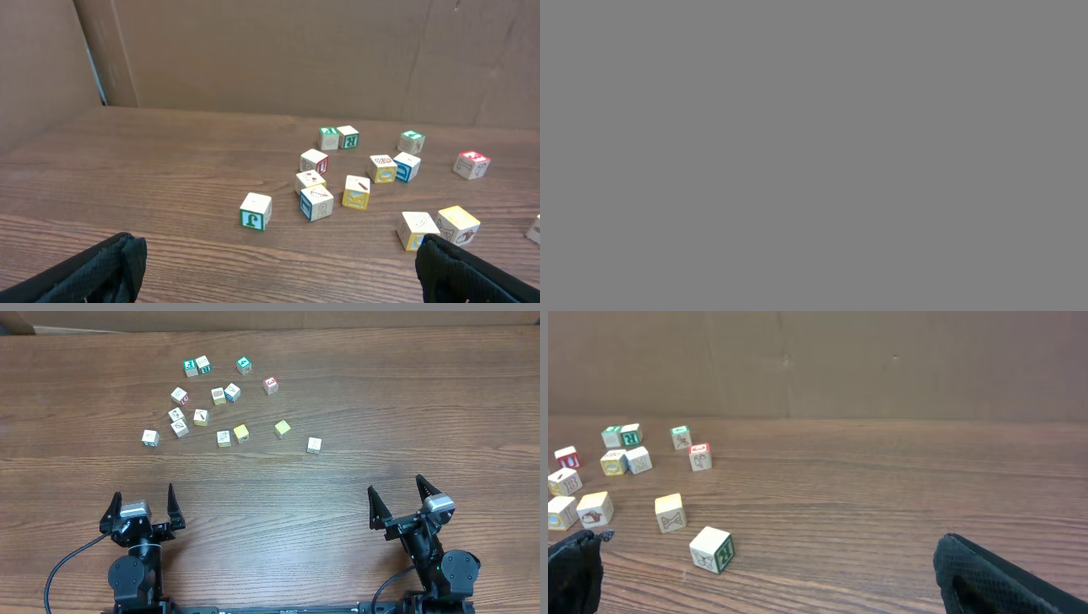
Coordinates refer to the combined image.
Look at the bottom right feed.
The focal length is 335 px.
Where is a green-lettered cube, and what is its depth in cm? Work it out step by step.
Position in the image: (712, 550)
Opposite edges: (691, 541), (734, 557)
Apparent size = √((734 − 691)² + (557 − 541)²) = 46 px
True size ≈ 4.6 cm
Distance from the camera = focal length × true size ÷ apparent size = 335 × 4.6 ÷ 46 = 33.5 cm
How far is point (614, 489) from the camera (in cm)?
48.8
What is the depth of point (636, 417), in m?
0.760
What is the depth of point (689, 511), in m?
0.421
